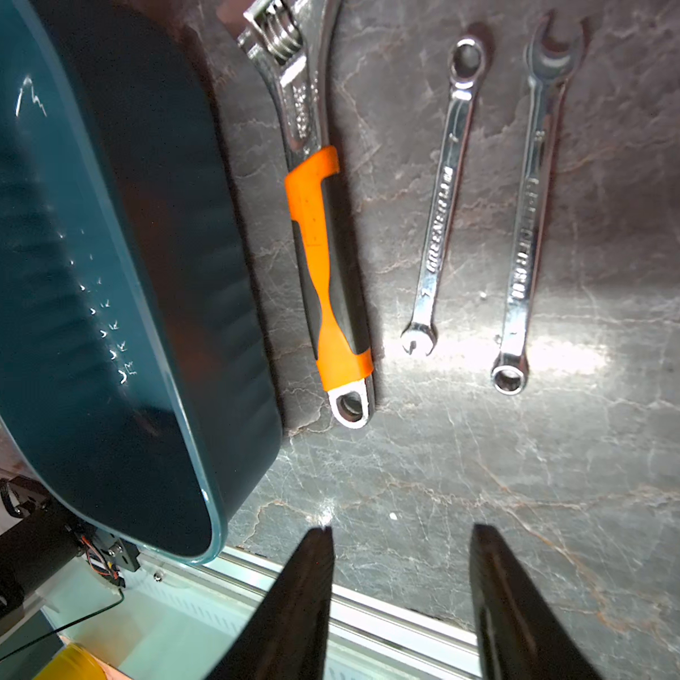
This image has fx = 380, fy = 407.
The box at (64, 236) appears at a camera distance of twenty-three centimetres.
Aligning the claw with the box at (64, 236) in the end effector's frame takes twenty-one centimetres left and three centimetres up.
